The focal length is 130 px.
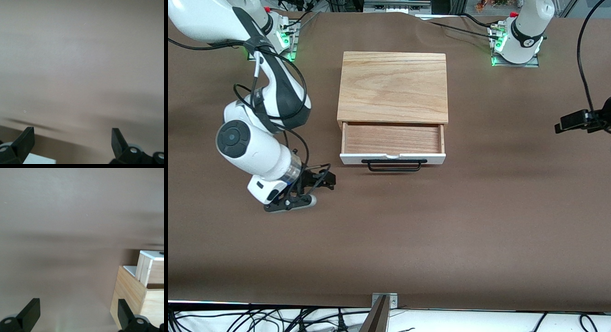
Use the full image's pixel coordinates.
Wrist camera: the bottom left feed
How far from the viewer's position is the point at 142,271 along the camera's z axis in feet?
1.438

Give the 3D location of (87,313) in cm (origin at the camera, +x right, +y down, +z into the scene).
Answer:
(2.6, 31.3, 64.6)

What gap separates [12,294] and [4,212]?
32.2 cm

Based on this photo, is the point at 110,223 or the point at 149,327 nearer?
the point at 149,327

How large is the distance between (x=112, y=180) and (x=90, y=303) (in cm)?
53.8

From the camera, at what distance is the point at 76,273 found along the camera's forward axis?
0.570 m

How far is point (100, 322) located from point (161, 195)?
0.664 metres

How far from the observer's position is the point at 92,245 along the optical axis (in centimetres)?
54.5

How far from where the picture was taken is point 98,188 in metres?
0.481

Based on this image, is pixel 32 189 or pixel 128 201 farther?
pixel 128 201

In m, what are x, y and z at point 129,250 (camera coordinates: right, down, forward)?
(0.211, 0.001, 0.582)

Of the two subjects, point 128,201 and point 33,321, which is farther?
point 128,201

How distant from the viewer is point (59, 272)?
55.5cm

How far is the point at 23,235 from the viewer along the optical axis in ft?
1.594

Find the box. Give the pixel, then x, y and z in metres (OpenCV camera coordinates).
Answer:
[129,299], at (0.179, 0.188, 0.489)

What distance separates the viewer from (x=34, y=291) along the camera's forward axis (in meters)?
0.561

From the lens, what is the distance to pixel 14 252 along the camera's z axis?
1.638ft

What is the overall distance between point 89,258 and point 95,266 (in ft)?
0.166
